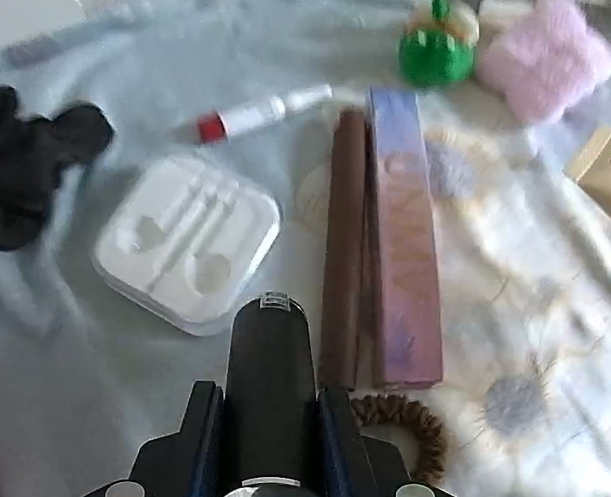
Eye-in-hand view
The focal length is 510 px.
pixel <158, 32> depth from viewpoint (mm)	269
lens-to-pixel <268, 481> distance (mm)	86
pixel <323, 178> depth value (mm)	232
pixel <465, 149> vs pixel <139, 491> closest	pixel <139, 491>
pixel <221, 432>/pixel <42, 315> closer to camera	pixel <221, 432>
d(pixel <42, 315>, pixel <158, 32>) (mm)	172
